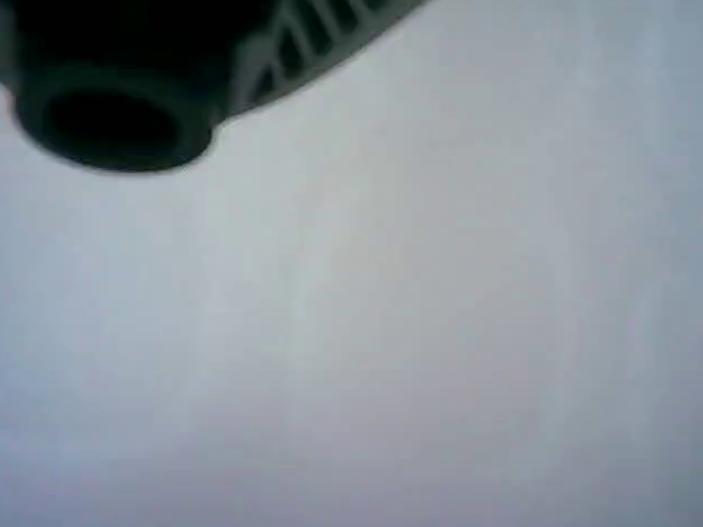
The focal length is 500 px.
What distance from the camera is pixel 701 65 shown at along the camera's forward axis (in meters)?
0.201

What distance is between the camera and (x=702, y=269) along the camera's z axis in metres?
0.219

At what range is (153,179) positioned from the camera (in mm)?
221

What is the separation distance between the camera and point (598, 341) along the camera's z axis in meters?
0.228

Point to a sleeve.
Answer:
(110, 119)

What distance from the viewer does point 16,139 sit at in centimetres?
22.1

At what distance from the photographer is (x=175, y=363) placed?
0.786 feet
